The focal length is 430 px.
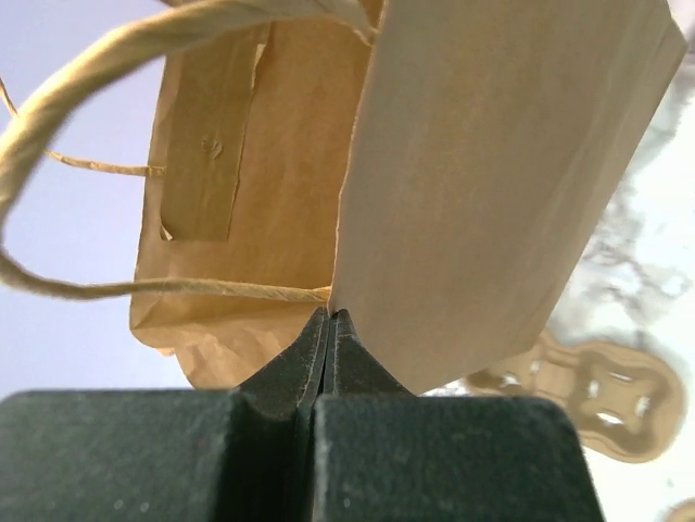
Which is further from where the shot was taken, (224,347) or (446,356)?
(446,356)

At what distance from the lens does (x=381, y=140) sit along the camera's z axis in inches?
5.28

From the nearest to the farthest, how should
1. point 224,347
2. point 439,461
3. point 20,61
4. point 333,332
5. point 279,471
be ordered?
point 439,461 → point 279,471 → point 333,332 → point 224,347 → point 20,61

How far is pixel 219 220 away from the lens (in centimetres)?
24.4

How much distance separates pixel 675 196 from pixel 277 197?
434 millimetres

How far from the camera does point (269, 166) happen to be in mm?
252

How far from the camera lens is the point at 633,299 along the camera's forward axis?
0.45 m

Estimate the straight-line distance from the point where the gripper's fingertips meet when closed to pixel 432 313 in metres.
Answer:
0.08

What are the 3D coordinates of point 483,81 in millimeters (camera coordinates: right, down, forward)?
(51, -71, 161)

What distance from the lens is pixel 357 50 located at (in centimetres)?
24.1

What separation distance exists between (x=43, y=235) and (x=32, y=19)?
27.4cm

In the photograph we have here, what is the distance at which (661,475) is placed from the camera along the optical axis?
409 millimetres

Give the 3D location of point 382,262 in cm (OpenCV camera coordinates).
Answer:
(1.2, -0.1, 16.2)

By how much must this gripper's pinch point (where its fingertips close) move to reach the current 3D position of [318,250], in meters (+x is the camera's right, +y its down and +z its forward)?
(-0.014, -0.029, 0.129)

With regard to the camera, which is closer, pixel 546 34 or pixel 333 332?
pixel 333 332

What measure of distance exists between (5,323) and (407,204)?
0.56 m

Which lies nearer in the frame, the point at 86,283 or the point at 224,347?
the point at 224,347

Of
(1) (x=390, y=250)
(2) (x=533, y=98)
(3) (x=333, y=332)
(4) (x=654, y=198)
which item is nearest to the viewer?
(3) (x=333, y=332)

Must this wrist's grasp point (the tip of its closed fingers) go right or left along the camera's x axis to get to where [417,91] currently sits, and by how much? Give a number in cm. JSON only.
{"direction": "right", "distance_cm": 2.8}

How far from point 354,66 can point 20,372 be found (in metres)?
0.56

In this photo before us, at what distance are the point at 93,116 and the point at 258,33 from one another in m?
0.40

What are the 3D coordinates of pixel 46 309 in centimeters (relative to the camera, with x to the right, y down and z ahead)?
(-38.2, 5.4, 52.9)

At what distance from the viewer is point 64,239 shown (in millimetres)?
525

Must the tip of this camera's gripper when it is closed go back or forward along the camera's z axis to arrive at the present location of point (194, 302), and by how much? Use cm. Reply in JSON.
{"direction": "forward", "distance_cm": 8.6}

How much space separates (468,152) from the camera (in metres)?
0.17

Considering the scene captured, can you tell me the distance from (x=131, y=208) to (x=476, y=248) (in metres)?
0.51

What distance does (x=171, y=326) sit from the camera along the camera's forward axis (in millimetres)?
231
